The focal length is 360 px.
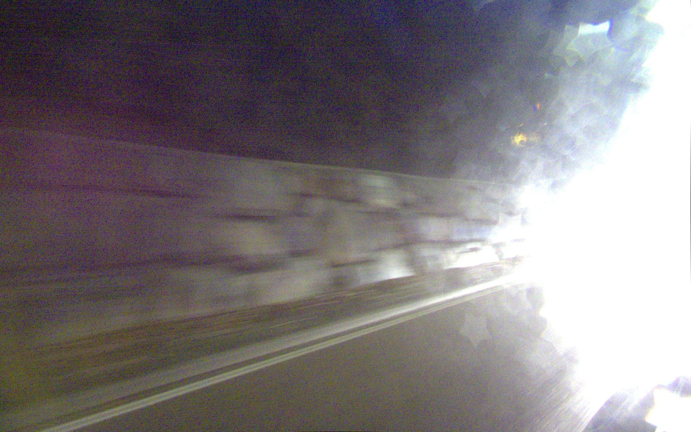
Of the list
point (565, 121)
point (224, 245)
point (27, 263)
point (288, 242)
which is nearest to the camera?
point (27, 263)

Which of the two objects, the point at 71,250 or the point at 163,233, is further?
the point at 163,233

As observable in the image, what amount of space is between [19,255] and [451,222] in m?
7.76

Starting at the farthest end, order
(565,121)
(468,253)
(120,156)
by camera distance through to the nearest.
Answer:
(565,121) → (468,253) → (120,156)

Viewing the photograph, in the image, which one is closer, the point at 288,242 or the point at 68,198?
the point at 68,198

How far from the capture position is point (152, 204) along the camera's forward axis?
437cm

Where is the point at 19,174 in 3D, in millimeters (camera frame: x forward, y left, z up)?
(3503, 3145, 355)

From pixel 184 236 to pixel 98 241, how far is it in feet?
2.89

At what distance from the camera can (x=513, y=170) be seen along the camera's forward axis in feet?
70.7

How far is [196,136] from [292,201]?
157 inches

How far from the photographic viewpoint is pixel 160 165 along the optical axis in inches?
174

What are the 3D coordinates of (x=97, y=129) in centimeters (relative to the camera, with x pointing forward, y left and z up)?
(680, 463, 150)

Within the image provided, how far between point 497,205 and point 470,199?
5.19 feet

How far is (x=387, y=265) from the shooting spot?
271 inches

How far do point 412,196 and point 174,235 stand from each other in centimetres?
494

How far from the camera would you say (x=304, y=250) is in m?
5.75

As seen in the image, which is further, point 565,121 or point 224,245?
point 565,121

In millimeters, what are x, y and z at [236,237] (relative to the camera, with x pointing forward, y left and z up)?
(4881, 1431, -337)

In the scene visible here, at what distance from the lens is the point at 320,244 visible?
5.90 meters

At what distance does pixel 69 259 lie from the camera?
3768 millimetres

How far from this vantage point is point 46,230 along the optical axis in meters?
3.59

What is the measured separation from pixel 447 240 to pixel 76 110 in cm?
829

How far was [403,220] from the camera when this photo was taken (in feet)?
24.4
